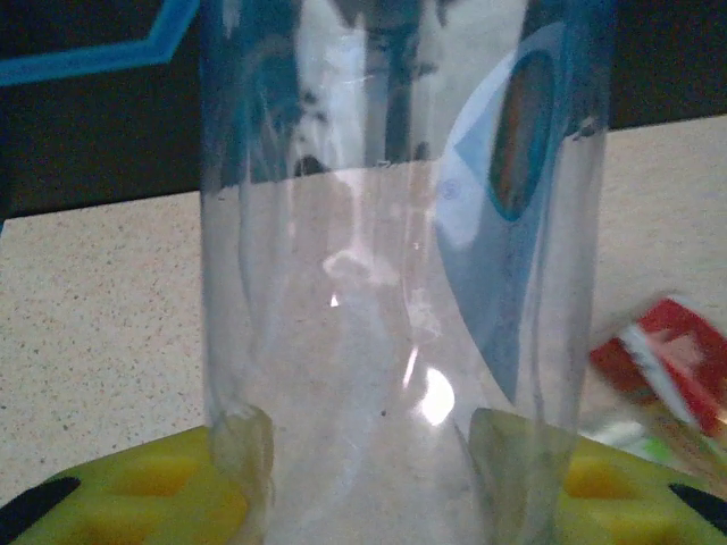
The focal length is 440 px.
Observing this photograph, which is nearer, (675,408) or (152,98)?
(675,408)

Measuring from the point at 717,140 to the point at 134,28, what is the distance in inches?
19.63

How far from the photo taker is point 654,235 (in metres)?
0.38

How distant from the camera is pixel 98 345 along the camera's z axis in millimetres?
365

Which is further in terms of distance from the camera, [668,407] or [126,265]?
[126,265]

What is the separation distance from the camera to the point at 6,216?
42.5 cm

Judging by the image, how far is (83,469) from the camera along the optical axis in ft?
0.22

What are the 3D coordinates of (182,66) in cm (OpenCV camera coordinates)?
(-12.6, -14.3, 30.5)

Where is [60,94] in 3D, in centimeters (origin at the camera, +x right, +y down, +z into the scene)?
(-21.7, -12.7, 31.3)

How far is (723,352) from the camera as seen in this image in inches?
10.63

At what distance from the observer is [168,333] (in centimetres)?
36.6

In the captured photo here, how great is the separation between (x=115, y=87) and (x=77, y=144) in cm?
7.4

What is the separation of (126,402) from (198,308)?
9.0 cm

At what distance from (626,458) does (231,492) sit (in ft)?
0.20

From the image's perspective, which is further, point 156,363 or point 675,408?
point 156,363

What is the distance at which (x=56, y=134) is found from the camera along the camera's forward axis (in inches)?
13.56

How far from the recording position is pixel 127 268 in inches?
15.45
